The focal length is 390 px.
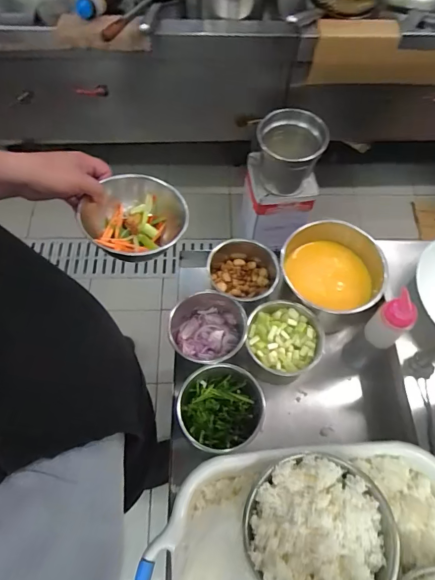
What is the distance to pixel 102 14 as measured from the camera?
4.108 ft

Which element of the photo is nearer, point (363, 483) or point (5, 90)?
point (363, 483)

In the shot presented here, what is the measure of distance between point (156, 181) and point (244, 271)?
287 millimetres

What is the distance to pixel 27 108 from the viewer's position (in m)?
1.440

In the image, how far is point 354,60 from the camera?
1.307m

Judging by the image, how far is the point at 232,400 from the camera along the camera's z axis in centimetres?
67.1

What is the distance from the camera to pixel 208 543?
1.457ft

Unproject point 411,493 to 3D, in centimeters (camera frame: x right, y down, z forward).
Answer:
(25.6, 26.8, 51.3)

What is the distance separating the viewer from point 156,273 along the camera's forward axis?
1808 mm

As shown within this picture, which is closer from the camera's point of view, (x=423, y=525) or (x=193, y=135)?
(x=423, y=525)

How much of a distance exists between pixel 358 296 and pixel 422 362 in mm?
172

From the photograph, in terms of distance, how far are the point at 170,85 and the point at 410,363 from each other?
1246mm

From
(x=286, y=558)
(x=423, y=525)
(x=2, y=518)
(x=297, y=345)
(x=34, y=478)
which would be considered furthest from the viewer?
(x=297, y=345)

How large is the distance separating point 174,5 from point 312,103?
1.936ft

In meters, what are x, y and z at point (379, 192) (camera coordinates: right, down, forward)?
(0.875, -0.524, 2.115)

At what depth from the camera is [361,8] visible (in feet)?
4.113

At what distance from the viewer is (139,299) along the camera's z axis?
5.734ft

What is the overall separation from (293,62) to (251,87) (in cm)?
17.0

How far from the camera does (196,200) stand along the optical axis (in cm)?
206.3

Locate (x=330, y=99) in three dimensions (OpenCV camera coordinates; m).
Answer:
(0.438, -0.738, 1.533)

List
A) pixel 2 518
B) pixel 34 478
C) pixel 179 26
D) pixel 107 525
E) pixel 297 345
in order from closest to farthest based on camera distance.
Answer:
pixel 2 518
pixel 34 478
pixel 107 525
pixel 297 345
pixel 179 26

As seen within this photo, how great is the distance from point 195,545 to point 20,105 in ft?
5.006

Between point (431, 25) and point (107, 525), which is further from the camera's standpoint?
point (431, 25)
